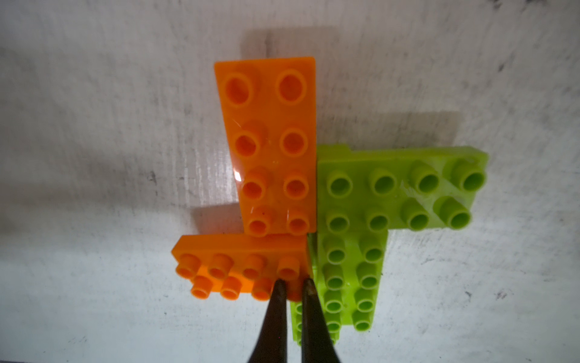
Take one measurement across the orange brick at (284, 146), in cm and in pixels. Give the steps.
Physical span ≈ 3.1 cm
Edge pixels: (230, 149), (315, 145)
Span in the image = sqrt((315 - 230)^2 + (149 - 145)^2) = 85 px
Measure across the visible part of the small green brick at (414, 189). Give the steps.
Physical span ≈ 5.8 cm
Edge pixels: (317, 189), (477, 190)
Span in the image = sqrt((477 - 317)^2 + (190 - 189)^2) = 160 px
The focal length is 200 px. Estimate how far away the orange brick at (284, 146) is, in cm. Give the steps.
Depth = focal length * physical span / span in the image = 200 * 3.1 / 85 = 7.3 cm
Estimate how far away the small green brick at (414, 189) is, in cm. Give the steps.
Depth = focal length * physical span / span in the image = 200 * 5.8 / 160 = 7.2 cm
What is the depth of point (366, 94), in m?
0.089
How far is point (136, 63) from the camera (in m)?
0.082
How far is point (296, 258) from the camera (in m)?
0.090
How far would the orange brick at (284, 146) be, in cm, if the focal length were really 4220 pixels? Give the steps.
Depth = focal length * physical span / span in the image = 4220 * 3.1 / 85 = 153.9 cm
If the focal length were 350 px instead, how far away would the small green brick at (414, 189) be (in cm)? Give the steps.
Depth = focal length * physical span / span in the image = 350 * 5.8 / 160 = 12.7 cm
